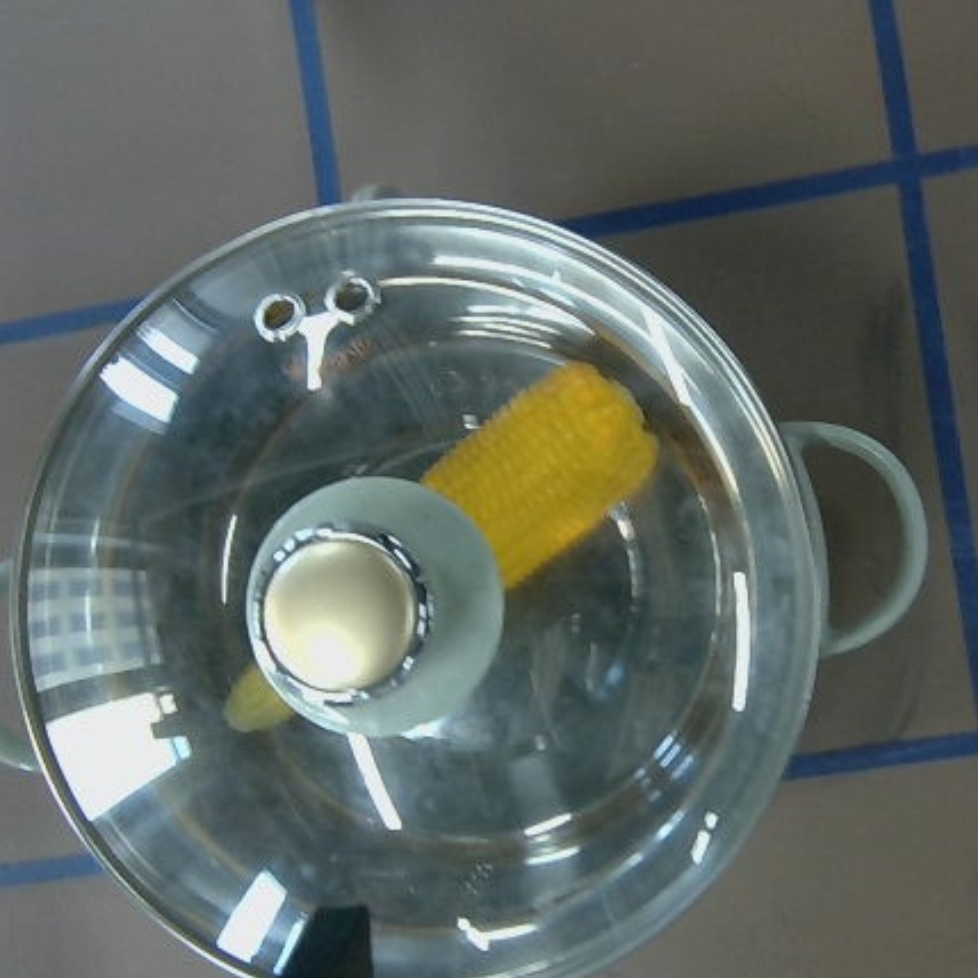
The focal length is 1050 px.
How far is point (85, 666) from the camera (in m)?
0.344
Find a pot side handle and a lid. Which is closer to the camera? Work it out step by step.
Pot side handle: at (801, 436), depth ≈ 32.4 cm
Lid: at (416, 618), depth ≈ 26.1 cm
Comparison: 26.1 < 32.4
Closer: lid
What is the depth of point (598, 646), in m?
0.401
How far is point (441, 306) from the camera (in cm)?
36.1
